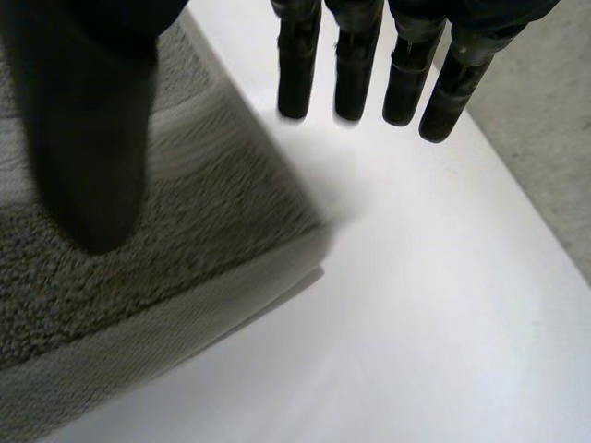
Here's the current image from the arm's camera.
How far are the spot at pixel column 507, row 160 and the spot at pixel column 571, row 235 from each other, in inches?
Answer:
That's roughly 5.4 inches.
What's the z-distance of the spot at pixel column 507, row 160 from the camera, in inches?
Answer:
About 20.8 inches from the camera.
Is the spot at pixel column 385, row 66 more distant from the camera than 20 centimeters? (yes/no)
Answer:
yes
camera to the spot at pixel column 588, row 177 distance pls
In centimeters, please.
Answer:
Somewhere near 47.9 centimeters.
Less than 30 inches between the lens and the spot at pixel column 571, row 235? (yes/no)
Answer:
yes
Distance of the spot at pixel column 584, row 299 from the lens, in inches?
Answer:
That's 18.5 inches.
